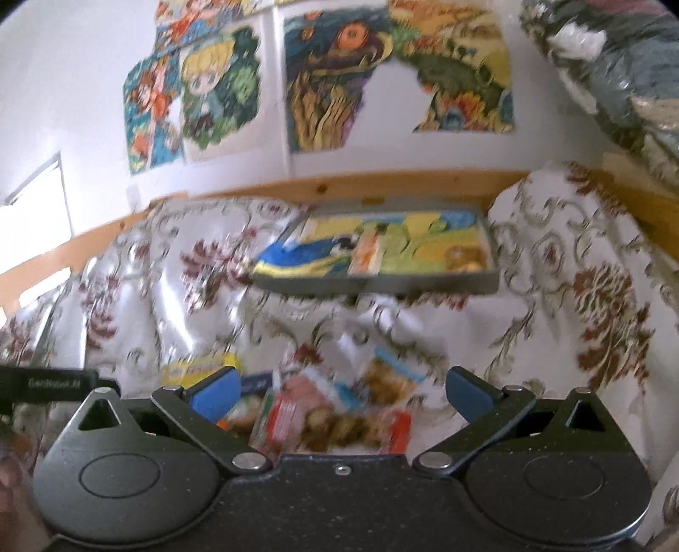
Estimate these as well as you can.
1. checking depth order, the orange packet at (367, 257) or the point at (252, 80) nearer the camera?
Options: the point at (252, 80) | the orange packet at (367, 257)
the orange packet at (367, 257)
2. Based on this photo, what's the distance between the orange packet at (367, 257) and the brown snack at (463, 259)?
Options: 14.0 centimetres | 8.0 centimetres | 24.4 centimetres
14.0 centimetres
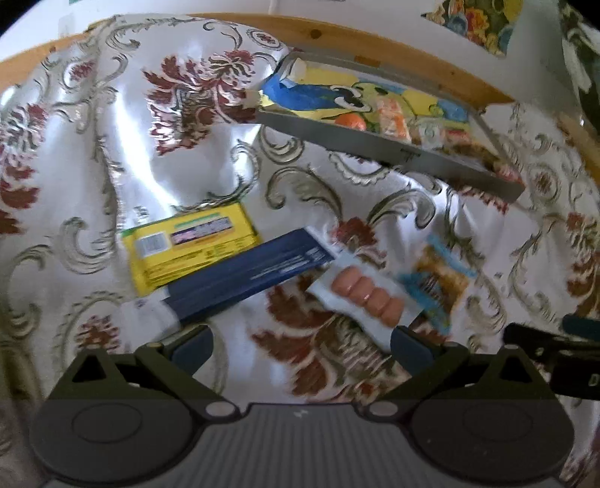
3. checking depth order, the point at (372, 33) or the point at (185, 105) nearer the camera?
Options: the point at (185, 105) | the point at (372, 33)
the point at (185, 105)
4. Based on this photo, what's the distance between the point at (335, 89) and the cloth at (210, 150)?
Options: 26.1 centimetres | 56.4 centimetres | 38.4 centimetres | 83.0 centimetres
26.1 centimetres
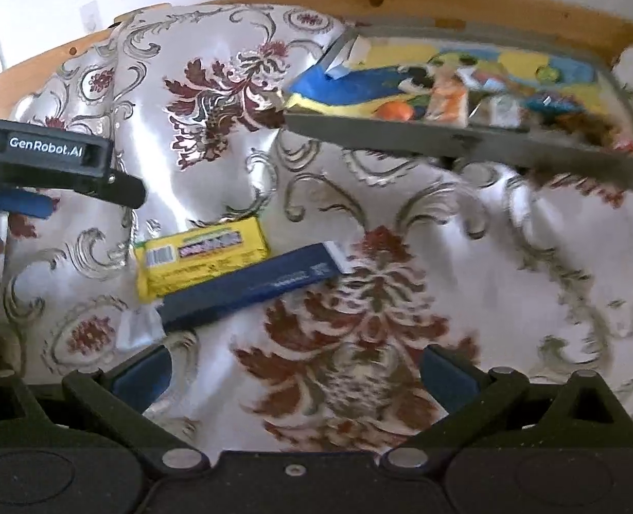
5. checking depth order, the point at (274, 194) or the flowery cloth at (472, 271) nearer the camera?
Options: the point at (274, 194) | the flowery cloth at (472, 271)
the flowery cloth at (472, 271)
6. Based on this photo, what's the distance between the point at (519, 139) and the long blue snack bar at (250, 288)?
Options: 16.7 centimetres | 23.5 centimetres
23.5 centimetres
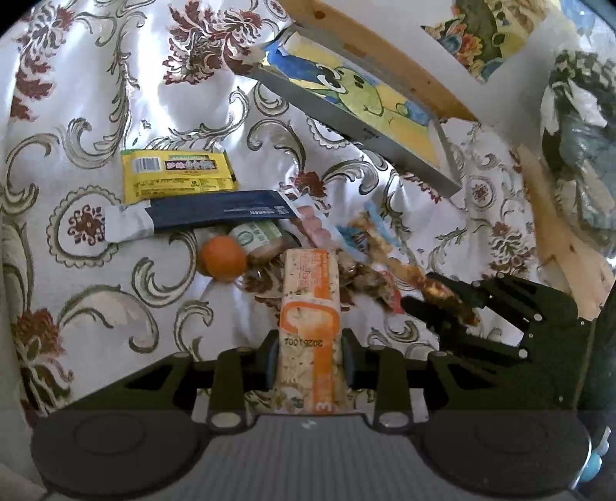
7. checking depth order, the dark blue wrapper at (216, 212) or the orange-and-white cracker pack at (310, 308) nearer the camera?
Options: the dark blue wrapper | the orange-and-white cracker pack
the orange-and-white cracker pack
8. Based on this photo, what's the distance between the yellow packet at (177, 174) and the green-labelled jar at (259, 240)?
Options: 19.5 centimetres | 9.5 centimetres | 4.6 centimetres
9.5 centimetres
